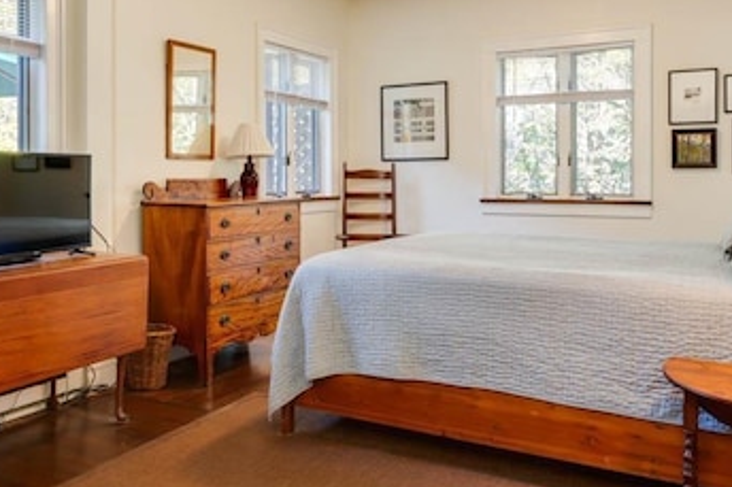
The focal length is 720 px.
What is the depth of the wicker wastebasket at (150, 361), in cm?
376.8
